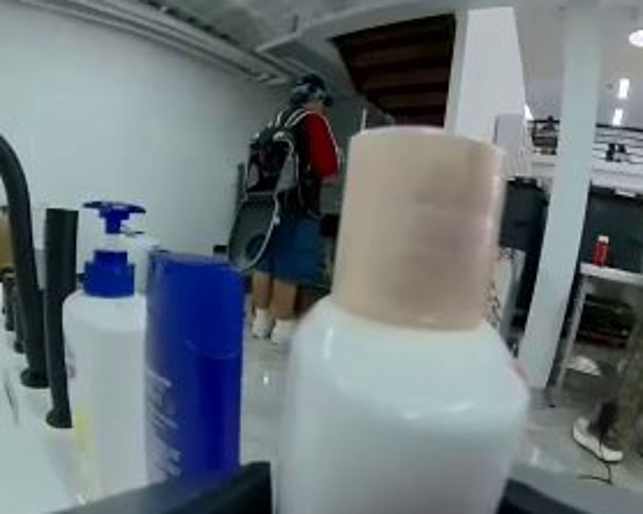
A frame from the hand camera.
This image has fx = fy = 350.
depth to the spot at pixel (93, 329) (feet) = 0.6
depth to the spot at pixel (100, 72) (feet) = 9.9
depth to the spot at pixel (174, 5) (feet) = 10.7
depth to the spot at pixel (58, 165) (feet) = 9.5
depth to the spot at pixel (68, 216) (feet) = 0.9
depth to the spot at pixel (579, 390) (feet) = 5.9
the spot at pixel (278, 269) depth value (feet) = 7.1
dist the spot at pixel (93, 329) to the spot at pixel (100, 72) (feet) = 13.0
